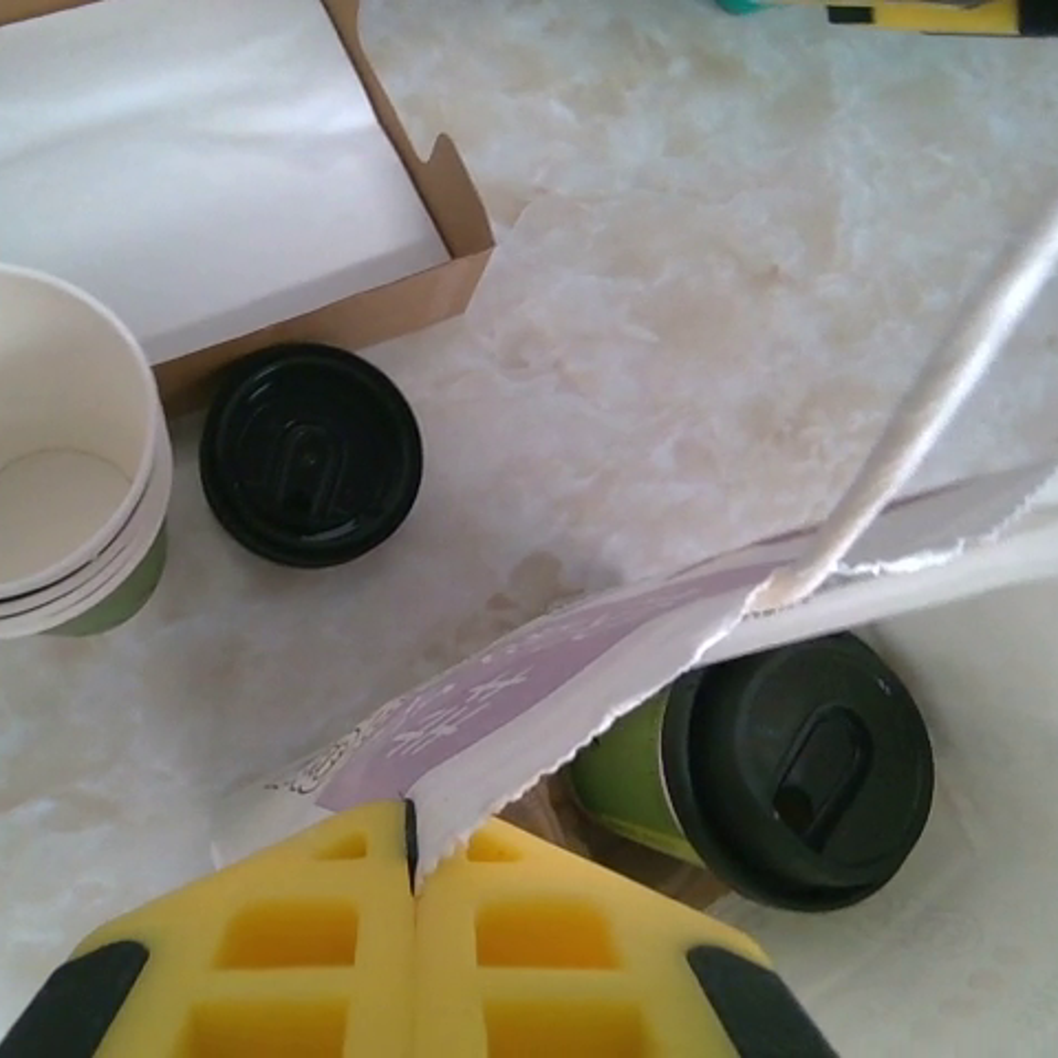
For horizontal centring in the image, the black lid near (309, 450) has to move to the right.
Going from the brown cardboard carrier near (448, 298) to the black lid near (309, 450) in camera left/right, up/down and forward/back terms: 2.3 in to the left, 2.8 in down and 1.1 in back.
